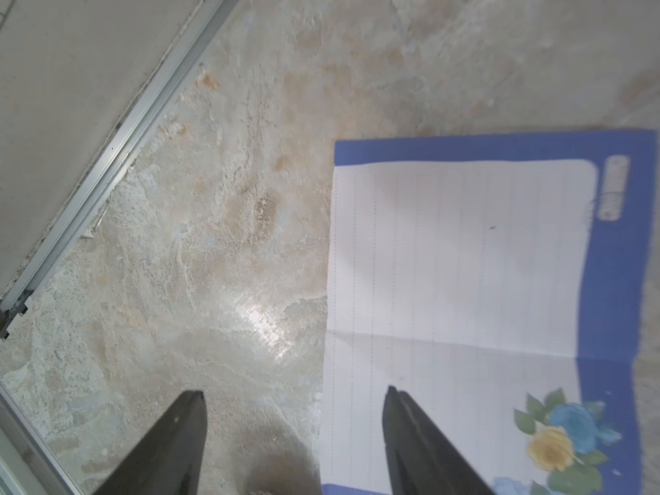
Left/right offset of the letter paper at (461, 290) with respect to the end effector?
2.9 inches right
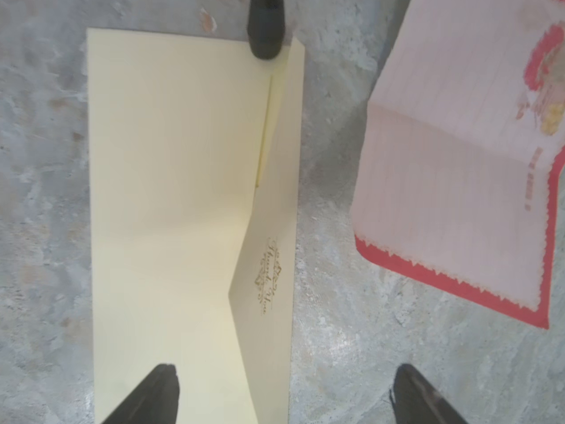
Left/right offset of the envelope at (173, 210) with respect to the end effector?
2.4 inches left
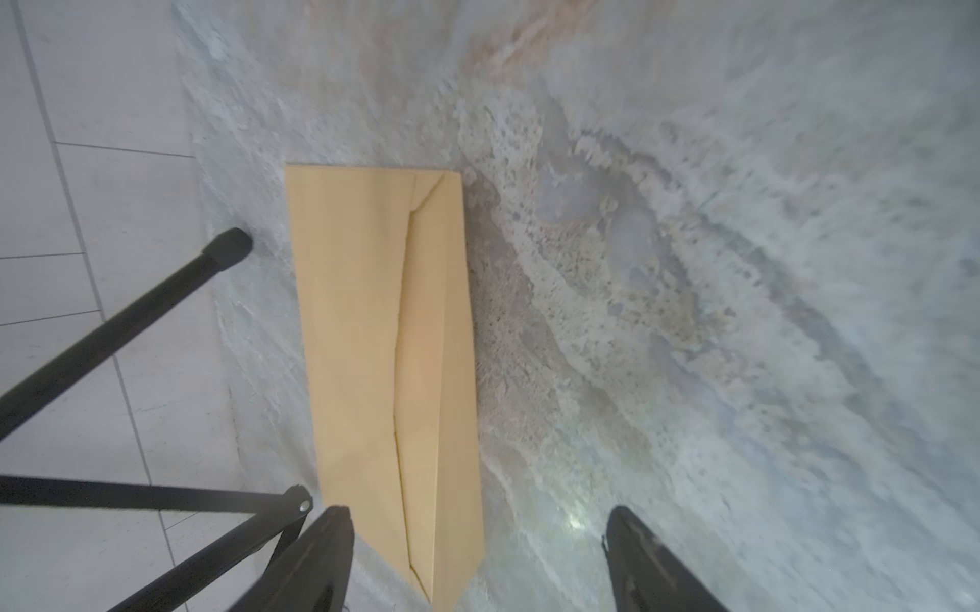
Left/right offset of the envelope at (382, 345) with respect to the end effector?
1.8 inches left
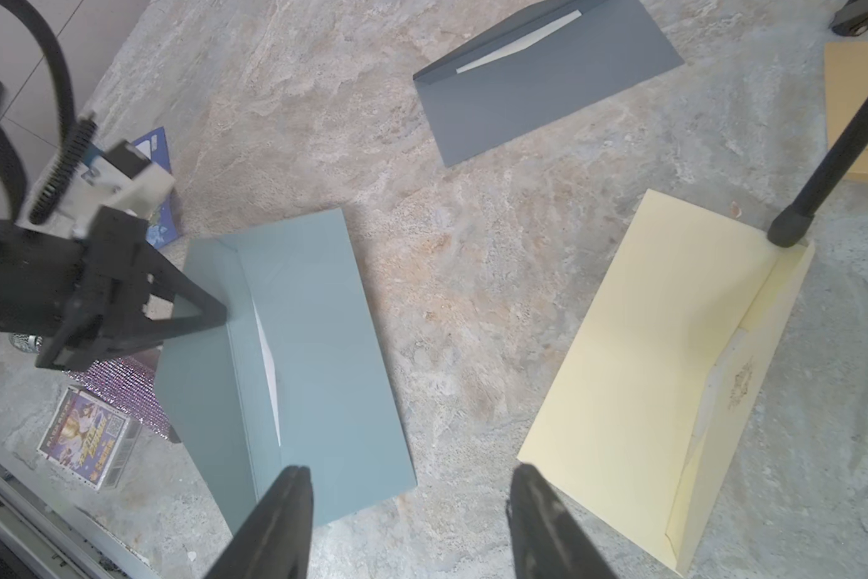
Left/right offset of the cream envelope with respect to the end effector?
6.9 inches right
